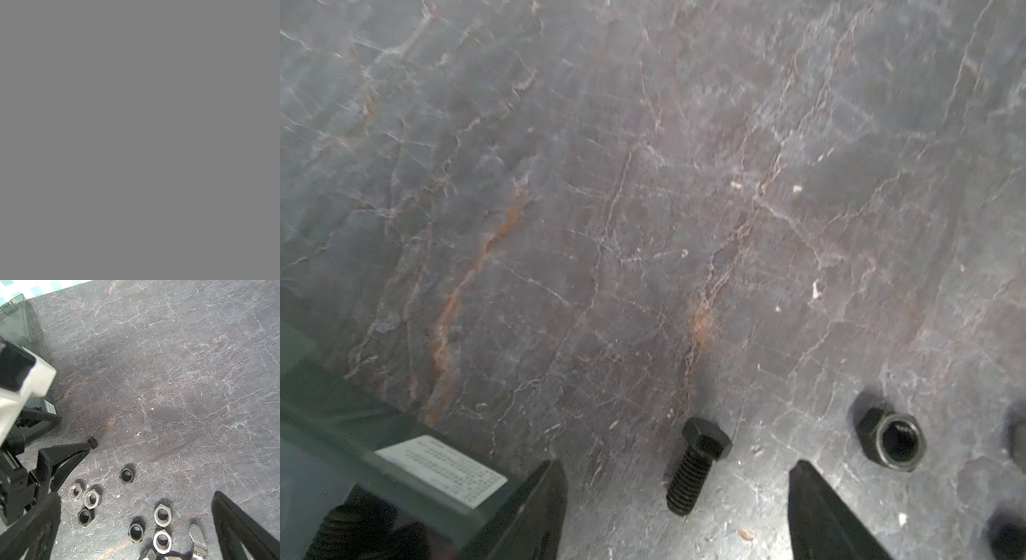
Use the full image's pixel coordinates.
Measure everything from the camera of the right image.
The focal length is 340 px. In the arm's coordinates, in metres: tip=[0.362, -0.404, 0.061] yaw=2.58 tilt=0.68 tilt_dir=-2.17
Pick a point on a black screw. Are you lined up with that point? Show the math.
Black screw: at (694, 469)
Where the gripper would land if it went straight down: (667, 446)
Offset right in the picture ≈ 0.010 m
Offset up in the picture ≈ -0.006 m
Picture right, in the arm's axes = (cos(yaw), sin(yaw)) = (cos(2.58), sin(2.58)) = (-0.846, 0.533)
Picture up, in the arm's axes = (-sin(yaw), cos(yaw)) = (-0.533, -0.846)
Move = offset right × picture right + offset up × picture up = 0.010 × (-0.846, 0.533) + (-0.006) × (-0.533, -0.846) = (-0.005, 0.010) m
Target = tip + move = (0.362, -0.404) + (-0.005, 0.010) = (0.357, -0.394) m
Distance to move = √((-0.005)² + 0.010²) = 0.011 m
Lined up (within 0.02 m)? 0.011 < 0.02, so yes
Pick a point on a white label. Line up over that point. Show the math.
White label: at (440, 469)
Where the gripper would land if it went straight down: (667, 446)
Offset right in the picture ≈ -0.074 m
Offset up in the picture ≈ -0.001 m
Picture right, in the arm's axes = (cos(yaw), sin(yaw)) = (cos(2.58), sin(2.58)) = (-0.846, 0.533)
Picture up, in the arm's axes = (-sin(yaw), cos(yaw)) = (-0.533, -0.846)
Move = offset right × picture right + offset up × picture up = -0.074 × (-0.846, 0.533) + (-0.001) × (-0.533, -0.846) = (0.063, -0.039) m
Target = tip + move = (0.362, -0.404) + (0.063, -0.039) = (0.425, -0.443) m
Distance to move = √(0.063² + (-0.039)²) = 0.074 m
Lined up before the move (within 0.02 m)? 0.074 ≥ 0.02, so no
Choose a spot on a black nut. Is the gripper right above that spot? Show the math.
Black nut: at (892, 440)
Where the gripper would land if it went straight down: (667, 446)
Offset right in the picture ≈ 0.092 m
Offset up in the picture ≈ 0.002 m
Picture right, in the arm's axes = (cos(yaw), sin(yaw)) = (cos(2.58), sin(2.58)) = (-0.846, 0.533)
Picture up, in the arm's axes = (-sin(yaw), cos(yaw)) = (-0.533, -0.846)
Move = offset right × picture right + offset up × picture up = 0.092 × (-0.846, 0.533) + 0.002 × (-0.533, -0.846) = (-0.079, 0.047) m
Target = tip + move = (0.362, -0.404) + (-0.079, 0.047) = (0.283, -0.357) m
Distance to move = √((-0.079)² + 0.047²) = 0.092 m
Lined up (within 0.02 m)? 0.092 ≥ 0.02, so no
